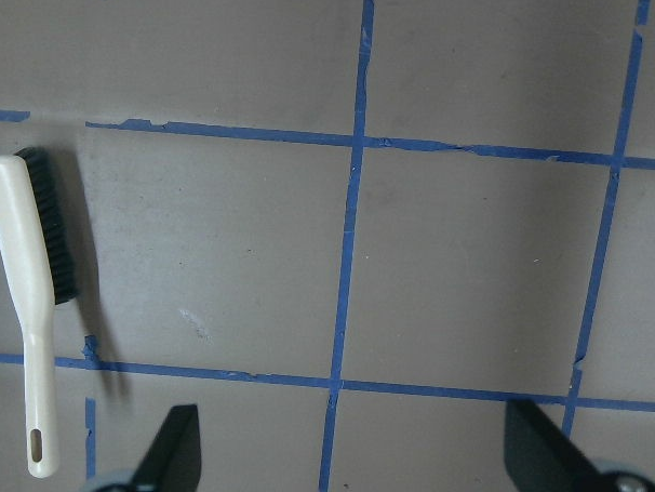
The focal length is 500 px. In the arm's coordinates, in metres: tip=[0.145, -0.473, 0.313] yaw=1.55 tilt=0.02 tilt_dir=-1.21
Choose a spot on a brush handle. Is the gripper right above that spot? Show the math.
Brush handle: pixel (4, 172)
Spot straight below the gripper: (330, 253)
Offset right in the picture: about -0.268 m
Offset up in the picture: about 0.084 m
Picture right, in the arm's axes = (cos(yaw), sin(yaw)) = (cos(1.55), sin(1.55)) = (0.021, 1.000)
Picture up, in the arm's axes = (-sin(yaw), cos(yaw)) = (-1.000, 0.021)
Move = offset right * picture right + offset up * picture up = -0.268 * (0.021, 1.000) + 0.084 * (-1.000, 0.021) = (-0.090, -0.266) m
Goal = tip + move = (0.145, -0.473) + (-0.090, -0.266) = (0.055, -0.739) m
Distance to move = sqrt((-0.090)^2 + (-0.266)^2) = 0.281 m
Lined up (within 0.02 m)? 0.281 >= 0.02, so no
